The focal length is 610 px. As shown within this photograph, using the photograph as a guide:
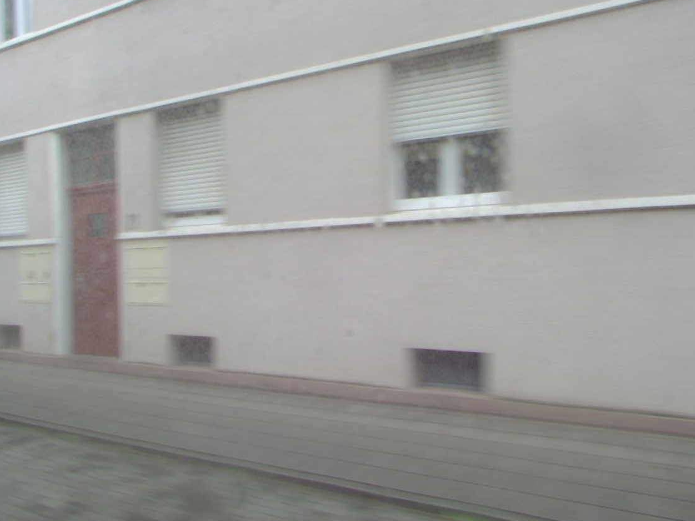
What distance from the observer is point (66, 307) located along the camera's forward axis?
9022 millimetres

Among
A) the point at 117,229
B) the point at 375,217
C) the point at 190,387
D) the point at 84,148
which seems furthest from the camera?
the point at 84,148

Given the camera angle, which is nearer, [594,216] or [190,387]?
[594,216]

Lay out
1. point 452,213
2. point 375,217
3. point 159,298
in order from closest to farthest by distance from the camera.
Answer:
point 452,213 < point 375,217 < point 159,298

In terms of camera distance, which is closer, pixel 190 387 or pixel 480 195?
pixel 480 195

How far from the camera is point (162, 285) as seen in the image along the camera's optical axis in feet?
25.7

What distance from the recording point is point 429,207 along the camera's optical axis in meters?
6.19

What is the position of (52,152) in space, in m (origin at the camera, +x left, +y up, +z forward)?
(4.35, 1.54, 8.98)

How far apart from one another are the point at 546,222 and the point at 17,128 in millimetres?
8131

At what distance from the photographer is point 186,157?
7.83 metres

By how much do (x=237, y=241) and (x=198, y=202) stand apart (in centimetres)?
92

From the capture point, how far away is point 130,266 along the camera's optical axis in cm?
813

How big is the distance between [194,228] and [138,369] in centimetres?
198

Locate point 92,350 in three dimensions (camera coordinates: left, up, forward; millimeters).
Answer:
(3706, -1262, 8802)

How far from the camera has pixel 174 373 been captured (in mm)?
7632

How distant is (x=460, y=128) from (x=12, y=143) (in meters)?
7.58

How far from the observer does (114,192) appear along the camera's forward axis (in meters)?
8.59

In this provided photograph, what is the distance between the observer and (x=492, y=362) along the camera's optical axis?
18.4 ft

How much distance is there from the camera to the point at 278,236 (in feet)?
22.7

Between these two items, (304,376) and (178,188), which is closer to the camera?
(304,376)

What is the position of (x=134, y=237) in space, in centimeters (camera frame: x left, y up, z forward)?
(284, 30, 810)

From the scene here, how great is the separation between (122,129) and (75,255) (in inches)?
81.9

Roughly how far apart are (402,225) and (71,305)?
5.62 m
